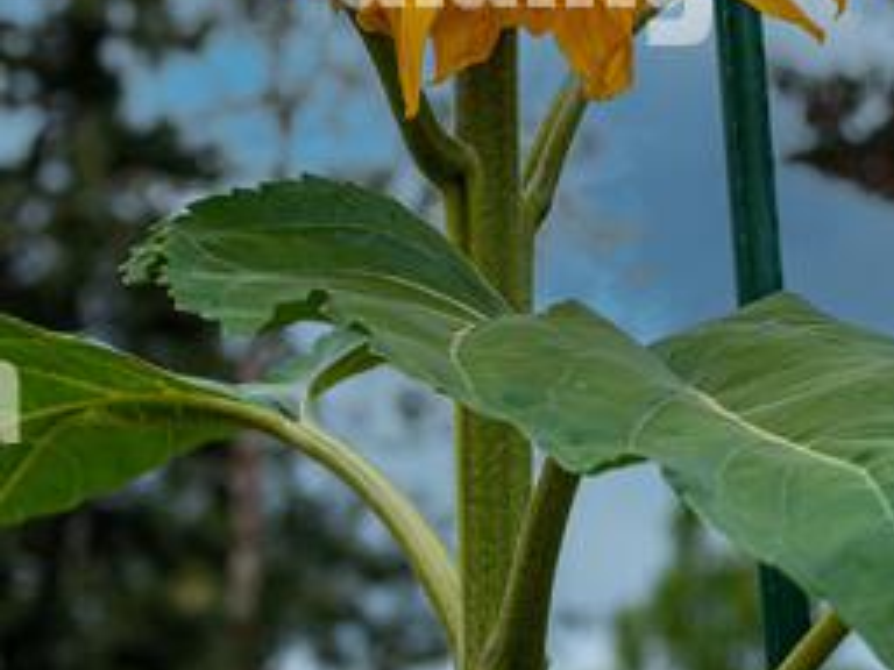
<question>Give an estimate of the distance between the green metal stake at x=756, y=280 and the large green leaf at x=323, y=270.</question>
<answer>~0.9 feet</answer>
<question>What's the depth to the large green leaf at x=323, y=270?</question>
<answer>~4.7 feet</answer>
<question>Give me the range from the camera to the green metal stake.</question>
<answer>~5.4 feet</answer>
